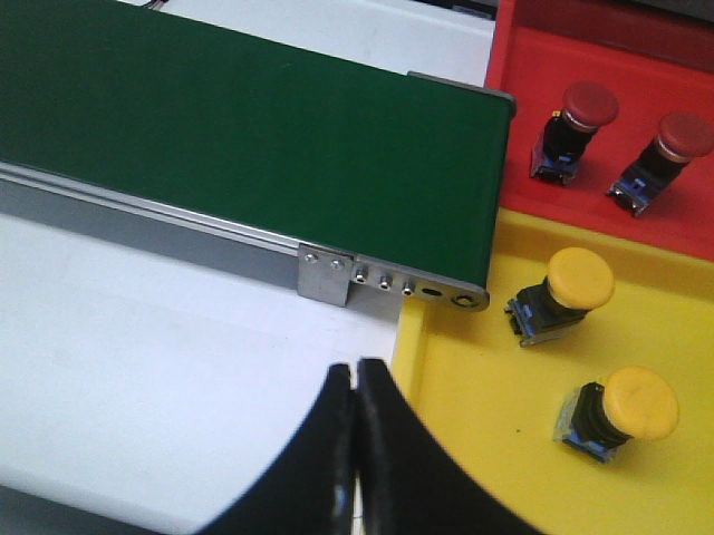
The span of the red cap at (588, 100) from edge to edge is thirty-seven millimetres.
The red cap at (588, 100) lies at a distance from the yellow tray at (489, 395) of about two hundred six millimetres.
